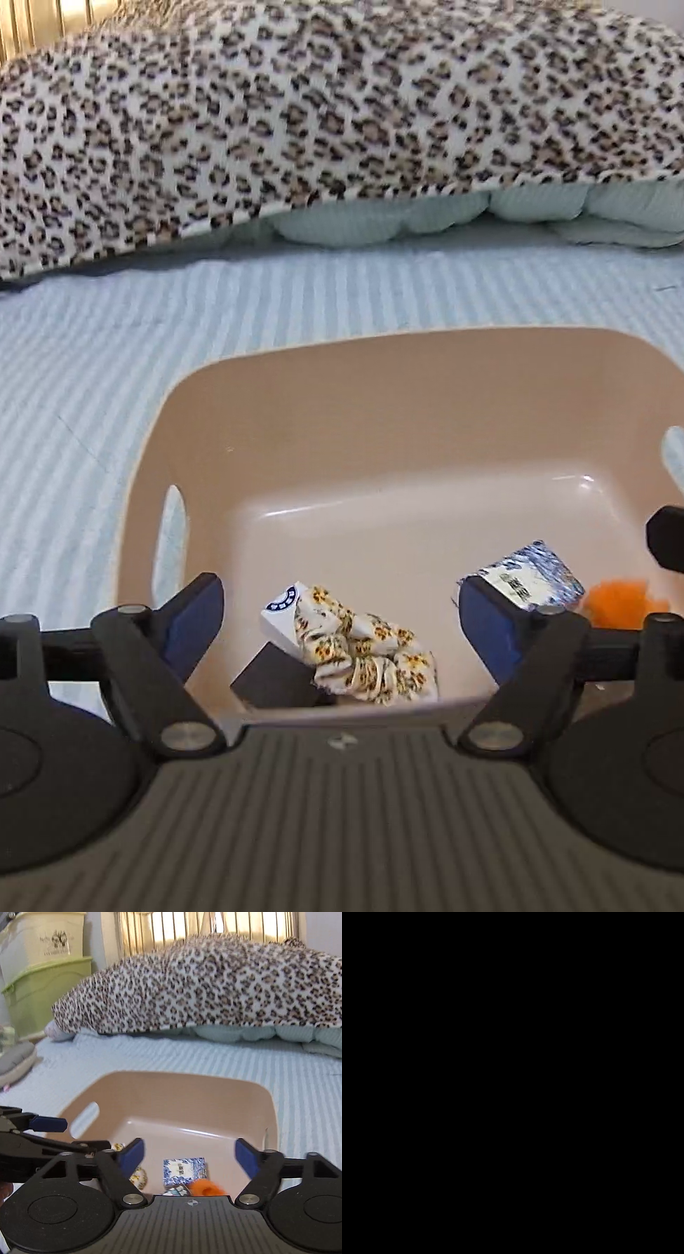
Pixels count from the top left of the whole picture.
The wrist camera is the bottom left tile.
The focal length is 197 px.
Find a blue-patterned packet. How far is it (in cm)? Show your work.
Pixel: (184, 1169)
Endpoints: (162, 1174), (206, 1171)
Size in pixels = sqrt((206 - 162)**2 + (1174 - 1171)**2) = 44 px
Real size ~ 6.5 cm
Distance = focal length * real size / size in pixels = 197 * 6.5 / 44 = 29.1 cm
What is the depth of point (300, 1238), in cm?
3.6
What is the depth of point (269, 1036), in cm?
66.4
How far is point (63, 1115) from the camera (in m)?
0.259
